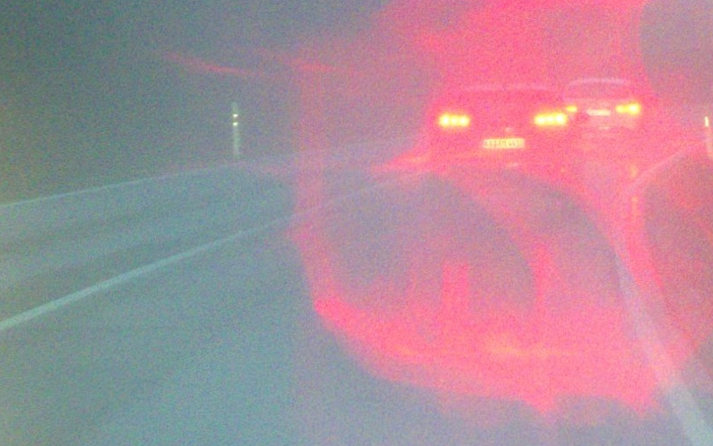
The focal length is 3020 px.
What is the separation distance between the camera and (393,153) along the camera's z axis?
1345 inches

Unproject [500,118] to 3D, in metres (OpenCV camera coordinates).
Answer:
(1.62, -1.17, 34.11)

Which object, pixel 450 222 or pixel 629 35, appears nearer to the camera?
pixel 450 222

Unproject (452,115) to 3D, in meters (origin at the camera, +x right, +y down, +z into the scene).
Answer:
(1.09, -1.21, 34.11)

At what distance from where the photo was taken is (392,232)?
34.0 metres

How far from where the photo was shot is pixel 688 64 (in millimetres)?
47279

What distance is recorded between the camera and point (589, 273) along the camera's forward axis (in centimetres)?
3380

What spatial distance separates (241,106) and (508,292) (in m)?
25.3

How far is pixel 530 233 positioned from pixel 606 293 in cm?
109

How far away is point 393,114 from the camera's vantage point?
34.1 meters

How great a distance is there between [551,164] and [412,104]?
172cm

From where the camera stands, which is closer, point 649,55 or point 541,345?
point 541,345

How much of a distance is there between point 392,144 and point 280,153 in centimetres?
2477

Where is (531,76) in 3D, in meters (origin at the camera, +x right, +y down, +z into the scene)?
(1.96, -1.63, 33.86)

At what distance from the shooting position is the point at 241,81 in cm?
5885

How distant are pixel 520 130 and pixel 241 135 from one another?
25138 millimetres

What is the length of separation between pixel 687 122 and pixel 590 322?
1379 cm

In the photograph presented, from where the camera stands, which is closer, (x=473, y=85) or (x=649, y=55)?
(x=473, y=85)

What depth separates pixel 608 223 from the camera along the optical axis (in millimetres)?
34022

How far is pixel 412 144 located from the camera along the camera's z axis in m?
34.3

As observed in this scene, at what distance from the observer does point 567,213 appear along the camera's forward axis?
34076mm
